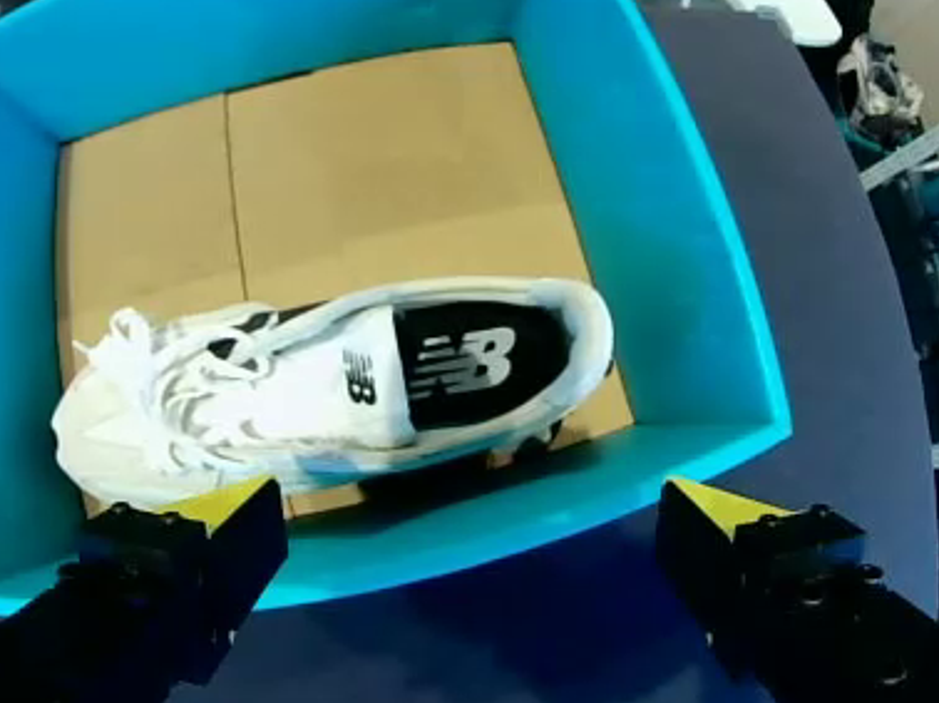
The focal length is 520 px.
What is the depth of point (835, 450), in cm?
32.5
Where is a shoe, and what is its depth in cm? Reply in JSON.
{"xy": [418, 373], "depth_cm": 25.5}
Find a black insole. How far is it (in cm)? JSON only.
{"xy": [478, 356], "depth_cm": 25.8}
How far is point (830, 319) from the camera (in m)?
0.352
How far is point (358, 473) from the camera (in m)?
0.189
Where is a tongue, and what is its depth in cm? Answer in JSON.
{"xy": [334, 391], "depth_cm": 19.0}
